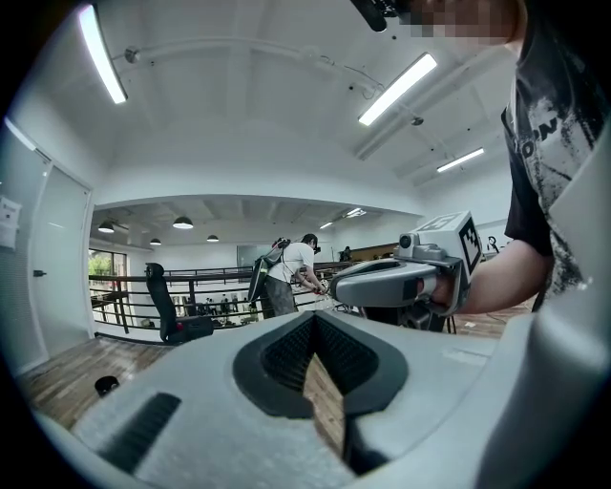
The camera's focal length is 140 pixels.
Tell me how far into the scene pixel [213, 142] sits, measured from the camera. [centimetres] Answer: 177.9 centimetres.
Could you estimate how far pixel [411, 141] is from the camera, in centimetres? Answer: Close to 249.6 centimetres.
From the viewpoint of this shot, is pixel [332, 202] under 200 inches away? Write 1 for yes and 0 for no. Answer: 1
